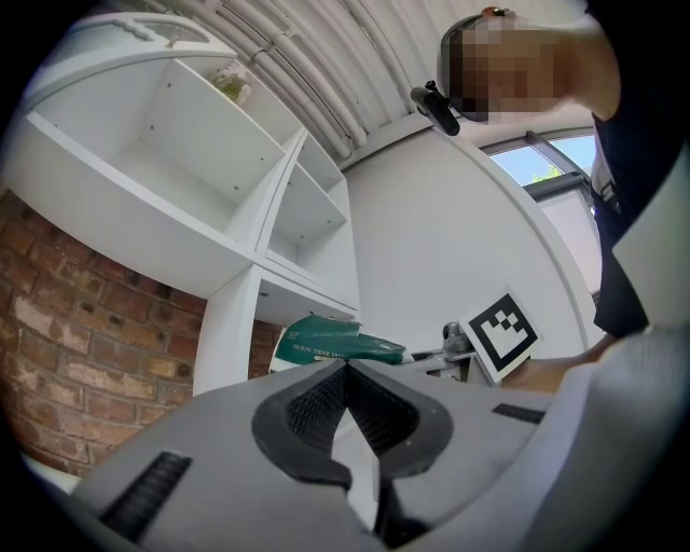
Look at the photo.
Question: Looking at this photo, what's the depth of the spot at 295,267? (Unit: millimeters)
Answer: Roughly 277 mm from the viewpoint.

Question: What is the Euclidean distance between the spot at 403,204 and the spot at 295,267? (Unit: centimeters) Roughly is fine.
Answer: It comes to 91 cm.

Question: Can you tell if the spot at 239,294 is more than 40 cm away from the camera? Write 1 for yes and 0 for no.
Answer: 0

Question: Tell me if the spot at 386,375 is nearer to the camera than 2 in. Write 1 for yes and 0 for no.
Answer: 0

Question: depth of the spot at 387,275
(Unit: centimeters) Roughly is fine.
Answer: Close to 82 cm.

